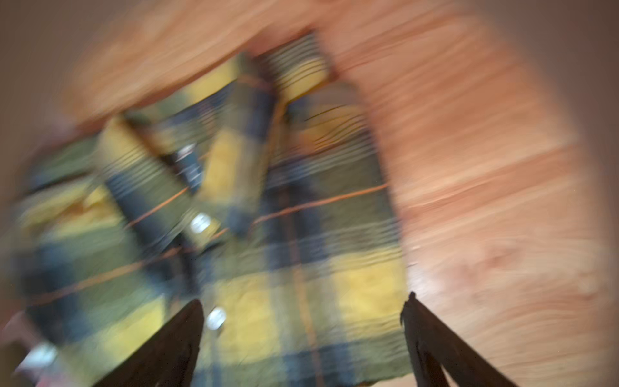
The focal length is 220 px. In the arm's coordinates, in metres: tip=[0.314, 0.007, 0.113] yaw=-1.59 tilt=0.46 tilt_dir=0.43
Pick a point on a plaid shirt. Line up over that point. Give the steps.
Plaid shirt: pixel (222, 200)
Going straight down, the gripper lands at: (325, 254)
Offset right in the picture ≈ -0.083 m
Offset up in the picture ≈ 0.038 m
Picture right, in the arm's axes = (cos(yaw), sin(yaw)) = (cos(-1.59), sin(-1.59)) = (-0.019, -1.000)
Picture up, in the arm's axes = (-sin(yaw), cos(yaw)) = (1.000, -0.019)
Move = offset right · picture right + offset up · picture up = -0.083 · (-0.019, -1.000) + 0.038 · (1.000, -0.019) = (0.040, 0.082) m
Goal = tip + move = (0.314, 0.007) + (0.040, 0.082) = (0.354, 0.089) m
Distance to move = √(0.040² + 0.082²) = 0.091 m
Lined up before the move (within 0.02 m)? 0.091 ≥ 0.02, so no
